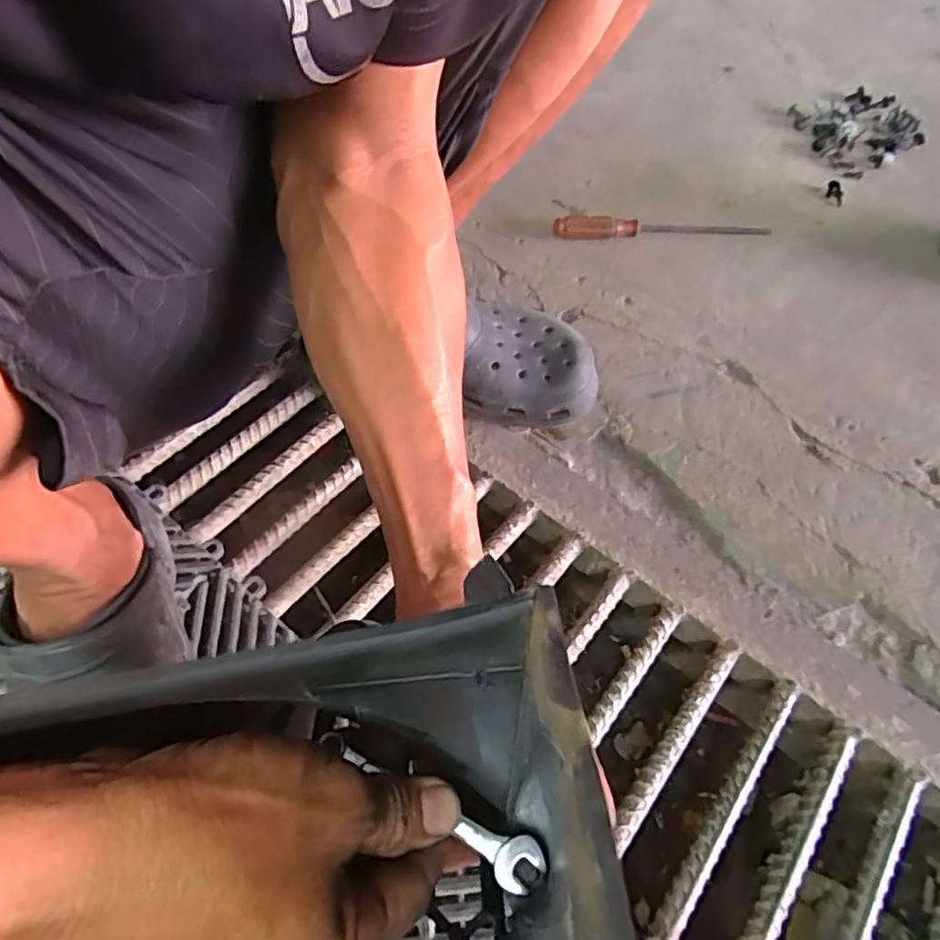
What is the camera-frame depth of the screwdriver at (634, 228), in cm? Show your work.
Edges: (551, 229), (769, 229)
Actual size across the view ≈ 23.1 cm
Apparent size = 769 − 551 = 218 px
Focal length ≈ 640 px
Depth = focal length × actual size ÷ apparent size = 640 × 23.1 ÷ 218 = 67.8 cm
